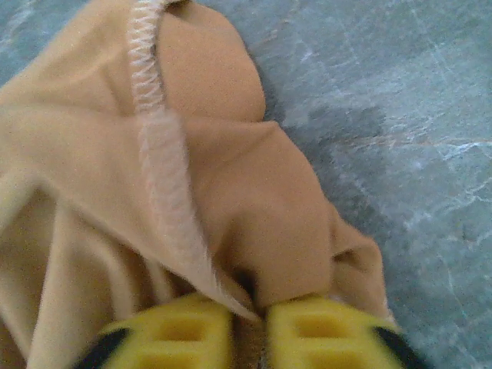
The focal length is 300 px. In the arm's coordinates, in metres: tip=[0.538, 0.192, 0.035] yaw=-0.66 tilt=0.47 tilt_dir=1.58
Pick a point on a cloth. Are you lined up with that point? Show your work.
Cloth: at (151, 190)
Going straight down, the gripper lands at: (250, 295)
Offset right in the image ~ -0.017 m
Offset up in the image ~ 0.035 m
Image right, in the arm's axes = (cos(yaw), sin(yaw)) = (cos(-0.66), sin(-0.66)) = (0.790, -0.613)
Image up, in the arm's axes = (-sin(yaw), cos(yaw)) = (0.613, 0.790)
Move = offset right * image right + offset up * image up = -0.017 * (0.790, -0.613) + 0.035 * (0.613, 0.790) = (0.008, 0.038) m
Goal = tip + move = (0.538, 0.192) + (0.008, 0.038) = (0.546, 0.230) m
Distance to move = sqrt(0.008**2 + 0.038**2) = 0.039 m
Lined up (within 0.02 m)? 0.039 >= 0.02, so no
